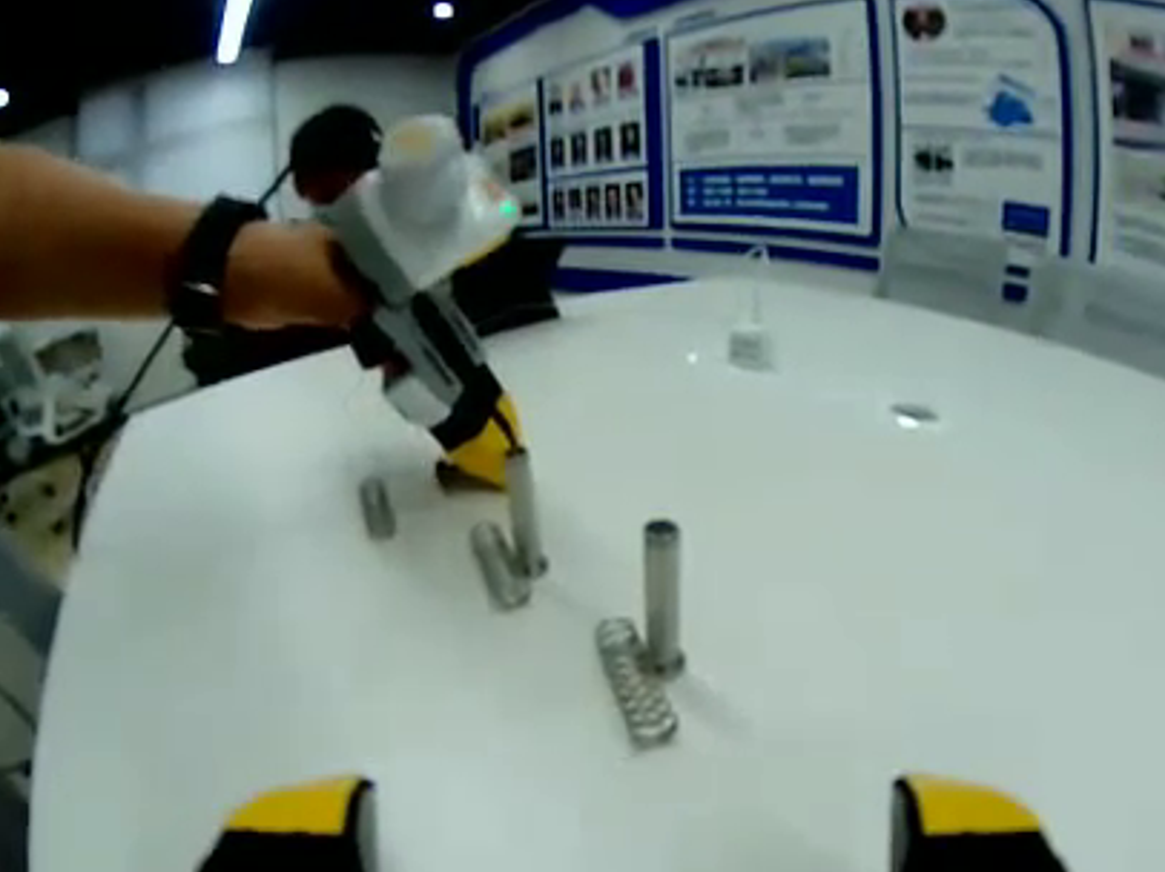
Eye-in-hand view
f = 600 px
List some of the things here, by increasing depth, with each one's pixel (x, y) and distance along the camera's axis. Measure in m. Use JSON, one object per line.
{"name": "metal spring", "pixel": [649, 718], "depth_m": 0.181}
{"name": "metal cylinder pin", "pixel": [661, 537], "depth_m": 0.183}
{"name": "black wristwatch", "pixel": [196, 294], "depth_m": 0.218}
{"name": "metal cylinder pin", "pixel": [526, 546], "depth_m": 0.260}
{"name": "metal spring", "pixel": [377, 512], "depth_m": 0.301}
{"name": "small white bottle", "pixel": [750, 348], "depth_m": 0.532}
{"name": "gray chair", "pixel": [962, 276], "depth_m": 1.635}

